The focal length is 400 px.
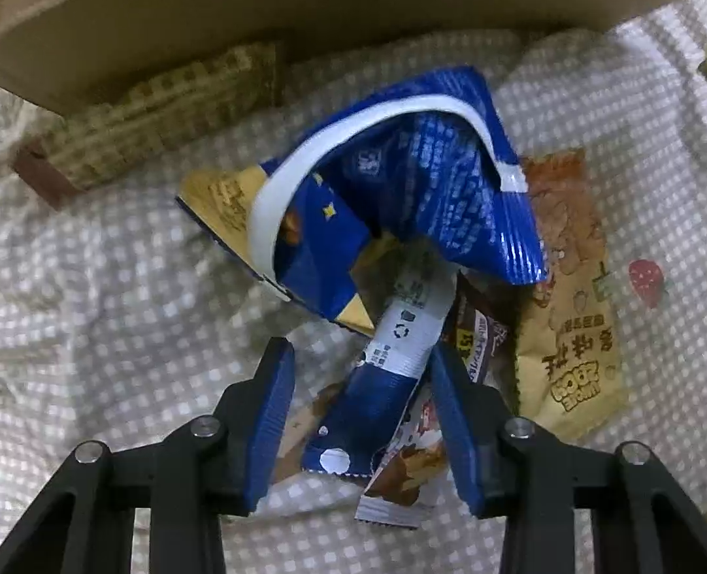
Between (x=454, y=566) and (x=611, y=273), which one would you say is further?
(x=611, y=273)

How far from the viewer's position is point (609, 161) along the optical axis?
0.138 m

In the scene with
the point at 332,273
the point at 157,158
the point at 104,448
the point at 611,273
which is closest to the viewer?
the point at 104,448

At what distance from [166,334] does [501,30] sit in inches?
6.77

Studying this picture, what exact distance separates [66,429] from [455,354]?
0.130m

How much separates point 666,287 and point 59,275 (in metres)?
0.239

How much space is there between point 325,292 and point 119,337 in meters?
0.070

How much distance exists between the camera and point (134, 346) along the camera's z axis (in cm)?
11.3

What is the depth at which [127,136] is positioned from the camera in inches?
4.12

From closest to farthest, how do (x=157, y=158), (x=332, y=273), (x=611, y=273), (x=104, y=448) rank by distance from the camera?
1. (x=104, y=448)
2. (x=332, y=273)
3. (x=157, y=158)
4. (x=611, y=273)

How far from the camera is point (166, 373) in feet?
0.381

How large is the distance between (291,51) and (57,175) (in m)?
0.090

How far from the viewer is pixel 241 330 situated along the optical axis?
121 mm

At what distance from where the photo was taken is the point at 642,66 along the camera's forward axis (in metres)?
0.144

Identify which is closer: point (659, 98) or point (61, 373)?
point (61, 373)

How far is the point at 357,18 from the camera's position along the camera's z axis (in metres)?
0.105

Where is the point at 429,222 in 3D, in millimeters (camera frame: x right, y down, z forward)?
(18, -15, 94)

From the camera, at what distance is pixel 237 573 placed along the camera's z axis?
0.112 metres

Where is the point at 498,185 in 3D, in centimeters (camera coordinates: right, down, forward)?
(3.4, -2.4, 8.9)

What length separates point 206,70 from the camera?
0.339ft

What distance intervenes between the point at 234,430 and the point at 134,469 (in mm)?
24

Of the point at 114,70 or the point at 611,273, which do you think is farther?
the point at 611,273

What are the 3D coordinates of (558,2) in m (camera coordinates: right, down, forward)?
(0.079, -0.108, 0.111)
